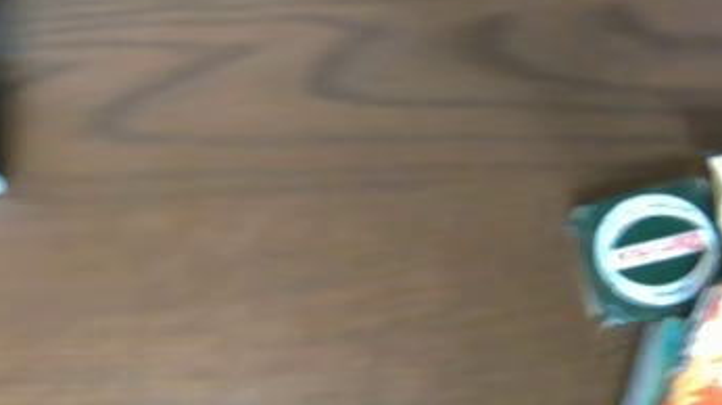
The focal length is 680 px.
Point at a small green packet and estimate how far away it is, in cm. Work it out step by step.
Position in the image: (643, 232)
Endpoints: (637, 193), (661, 316)
Span in the image = sqrt((661 - 637)**2 + (316 - 193)**2) = 125 px
Real span ~ 6.3 cm
Depth = focal length * real span / span in the image = 680 * 6.3 / 125 = 34.3 cm
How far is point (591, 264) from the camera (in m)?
0.350
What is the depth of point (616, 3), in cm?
38.5
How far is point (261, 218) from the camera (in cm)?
39.7
